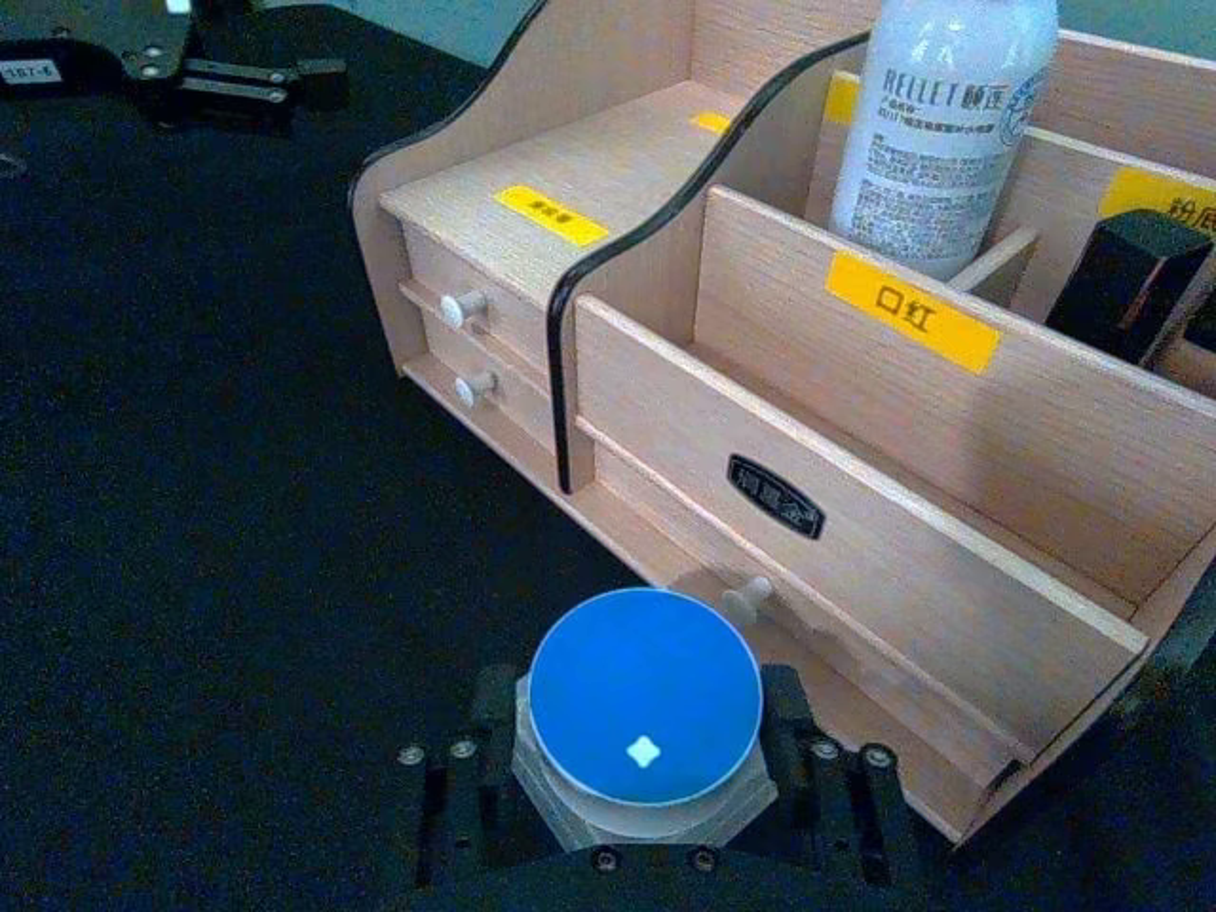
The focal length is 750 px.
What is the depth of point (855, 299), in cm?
21.2
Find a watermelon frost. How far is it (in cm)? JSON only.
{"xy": [645, 705], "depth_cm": 16.7}
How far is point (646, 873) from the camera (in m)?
0.101
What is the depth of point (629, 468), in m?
0.253
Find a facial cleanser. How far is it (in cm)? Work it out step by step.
Position in the image: (945, 133)
Opposite edges: (856, 105), (1020, 146)
Size in the image = sqrt((1020 - 856)**2 + (146 - 105)**2) = 169 px
Real size ~ 4.3 cm
Depth = focal length * real size / size in the image = 750 * 4.3 / 169 = 19.1 cm
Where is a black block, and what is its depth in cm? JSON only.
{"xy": [1131, 276], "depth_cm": 17.9}
